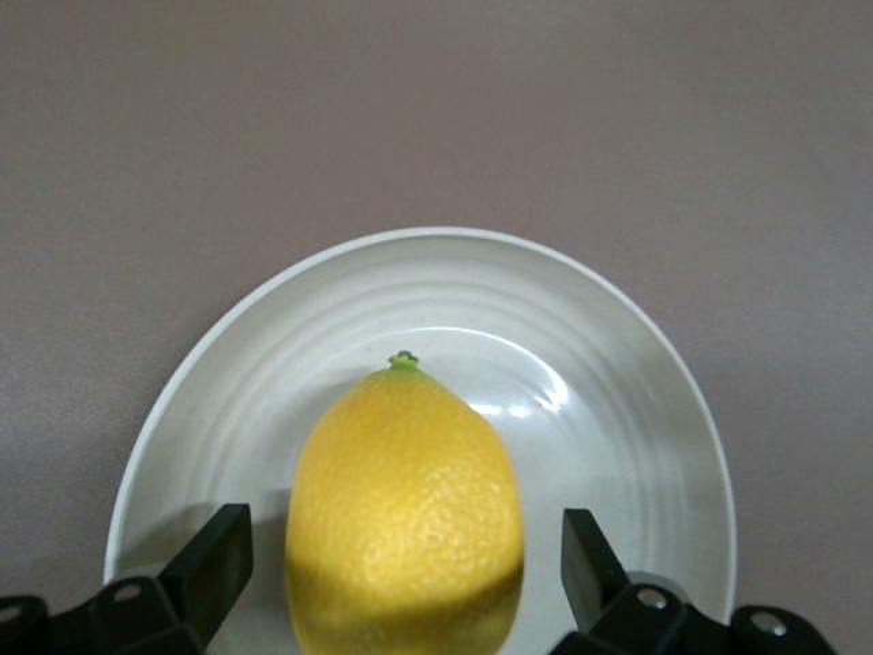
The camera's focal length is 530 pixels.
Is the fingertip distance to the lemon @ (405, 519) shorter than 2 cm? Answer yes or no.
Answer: no
